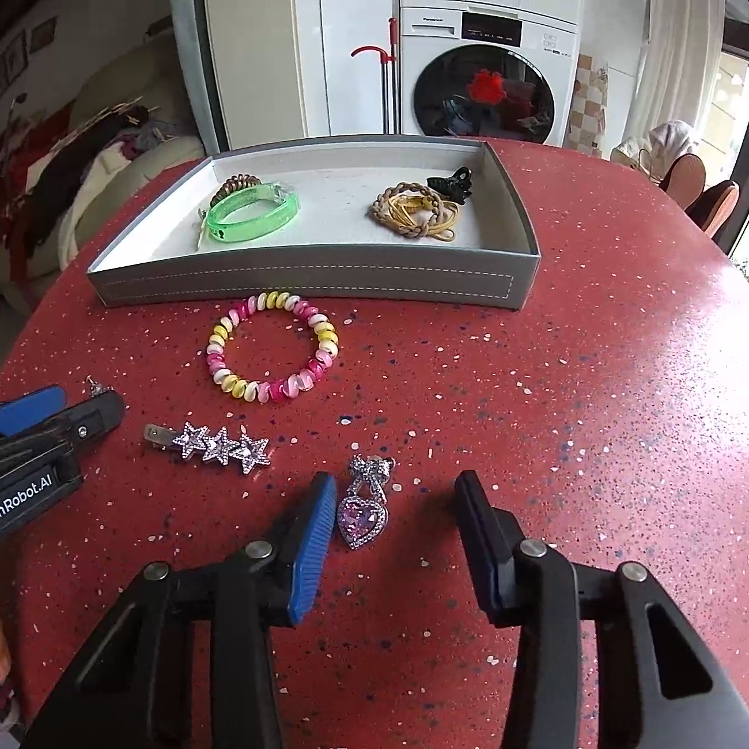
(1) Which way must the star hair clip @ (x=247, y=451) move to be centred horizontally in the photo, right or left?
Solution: right
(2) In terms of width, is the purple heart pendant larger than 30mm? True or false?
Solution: false
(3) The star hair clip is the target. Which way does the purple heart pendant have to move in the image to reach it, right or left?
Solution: left
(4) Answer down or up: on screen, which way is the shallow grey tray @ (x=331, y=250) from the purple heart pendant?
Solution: up
